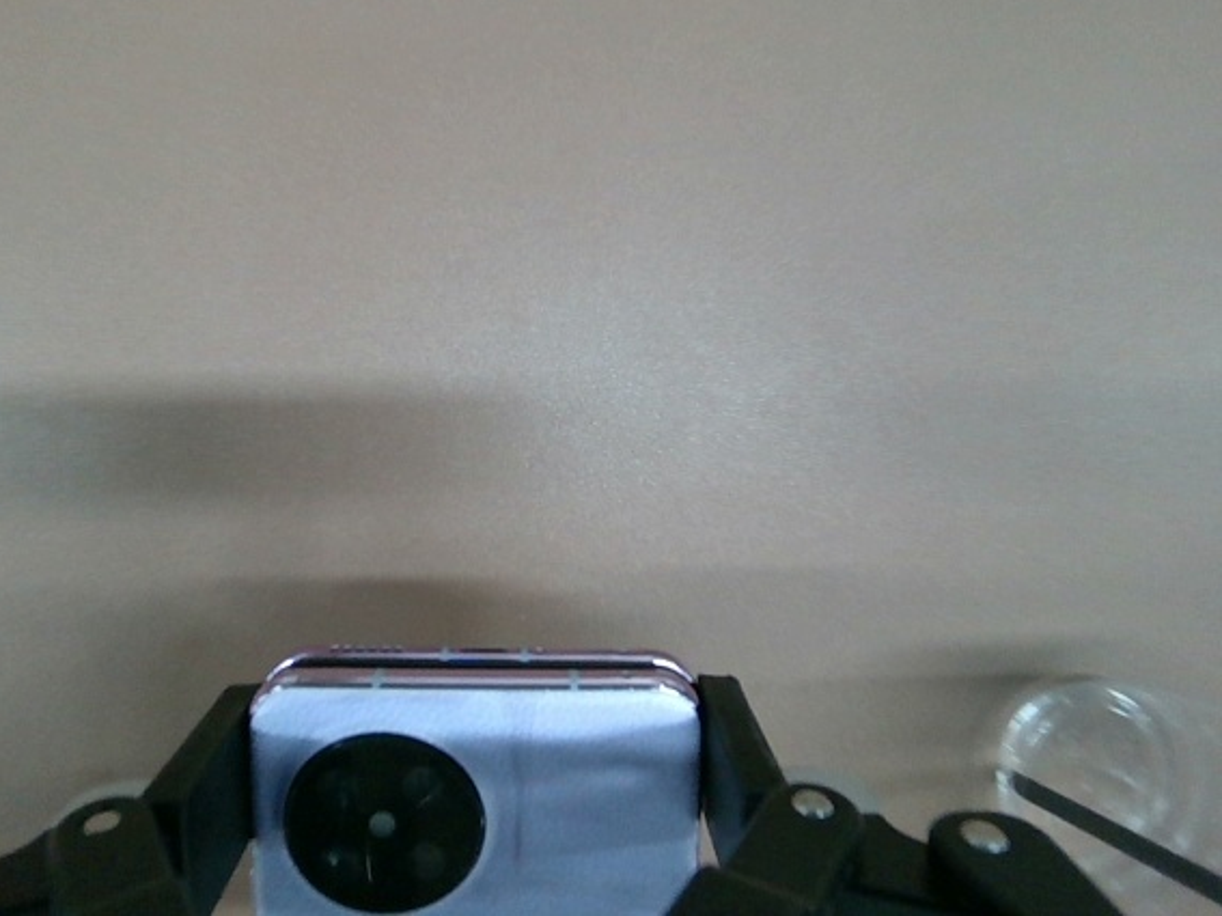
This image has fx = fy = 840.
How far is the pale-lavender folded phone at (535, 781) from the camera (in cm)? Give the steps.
Physical size ~ 7.0 cm
Edge pixels: (255, 781), (699, 781)
Size in pixels = 699 - 255 = 444 px
Depth = focal length * physical size / size in pixels = 840 * 7.0 / 444 = 13.2 cm
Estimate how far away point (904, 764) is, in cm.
24.4
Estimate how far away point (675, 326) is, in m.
0.242
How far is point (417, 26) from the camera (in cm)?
23.9
